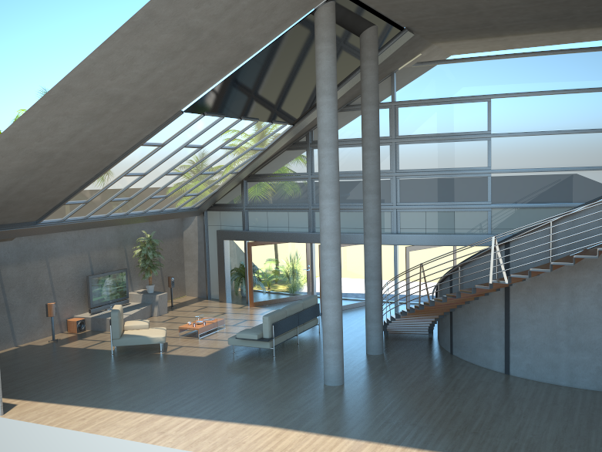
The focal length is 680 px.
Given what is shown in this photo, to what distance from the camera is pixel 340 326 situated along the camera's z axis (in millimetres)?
12609

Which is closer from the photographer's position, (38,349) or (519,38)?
(38,349)

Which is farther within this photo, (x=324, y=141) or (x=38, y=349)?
(x=38, y=349)

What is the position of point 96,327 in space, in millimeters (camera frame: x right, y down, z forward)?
(-5380, 2670, 17861)

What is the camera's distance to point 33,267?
1688 centimetres

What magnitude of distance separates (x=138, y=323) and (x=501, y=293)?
323 inches

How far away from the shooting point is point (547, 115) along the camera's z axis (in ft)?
55.4

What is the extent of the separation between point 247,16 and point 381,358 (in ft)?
24.5

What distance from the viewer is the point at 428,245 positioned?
702 inches

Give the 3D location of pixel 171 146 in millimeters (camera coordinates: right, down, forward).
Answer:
(-2857, -1741, 15086)

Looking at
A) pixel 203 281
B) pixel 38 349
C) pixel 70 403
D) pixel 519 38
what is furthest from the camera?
pixel 203 281

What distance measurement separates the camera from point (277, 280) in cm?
2101

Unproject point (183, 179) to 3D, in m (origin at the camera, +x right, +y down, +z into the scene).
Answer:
(-3.07, -1.21, 17.77)

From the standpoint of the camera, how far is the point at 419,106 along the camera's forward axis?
17943mm

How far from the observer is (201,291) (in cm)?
2238

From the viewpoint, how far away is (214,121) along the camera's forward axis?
14914mm

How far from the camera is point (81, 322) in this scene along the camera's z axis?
58.2ft

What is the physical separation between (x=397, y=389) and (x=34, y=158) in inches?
306

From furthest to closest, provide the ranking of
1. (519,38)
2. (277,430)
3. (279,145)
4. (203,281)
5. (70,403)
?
(203,281) → (279,145) → (519,38) → (70,403) → (277,430)

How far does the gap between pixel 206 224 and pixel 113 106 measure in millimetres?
10300

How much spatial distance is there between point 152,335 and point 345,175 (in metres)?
7.02

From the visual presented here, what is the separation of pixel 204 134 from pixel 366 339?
5789 millimetres

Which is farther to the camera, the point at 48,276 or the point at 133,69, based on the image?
the point at 48,276
